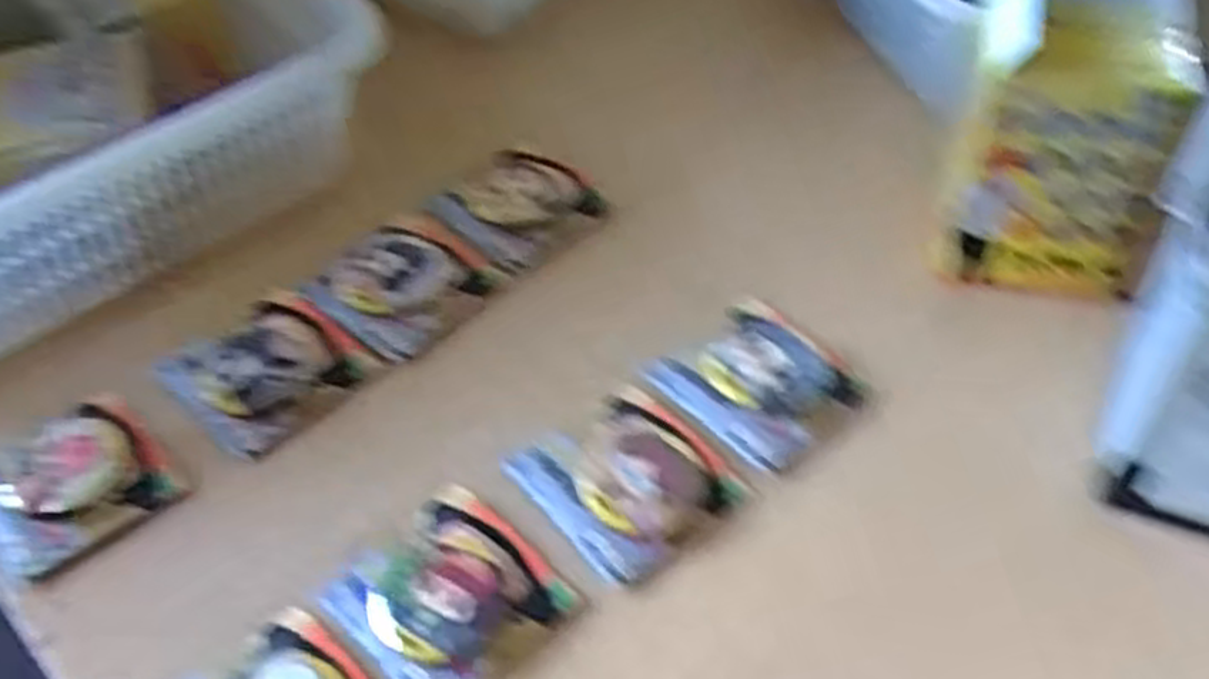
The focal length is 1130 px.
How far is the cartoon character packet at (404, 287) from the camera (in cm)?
61.7
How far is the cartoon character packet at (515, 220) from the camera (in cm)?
65.7
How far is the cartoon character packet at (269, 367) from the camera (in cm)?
58.4
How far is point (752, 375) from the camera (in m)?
0.55
